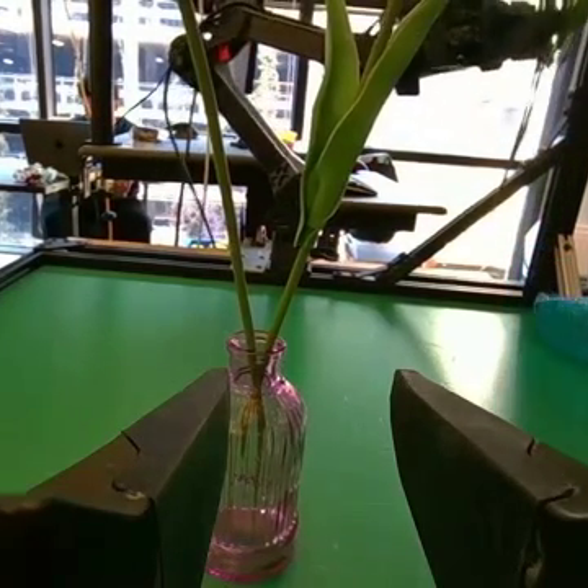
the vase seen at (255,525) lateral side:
left
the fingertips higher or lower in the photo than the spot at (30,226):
lower
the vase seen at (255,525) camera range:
10.3 inches
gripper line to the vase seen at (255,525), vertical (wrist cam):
down 5.5 inches
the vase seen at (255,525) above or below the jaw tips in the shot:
below
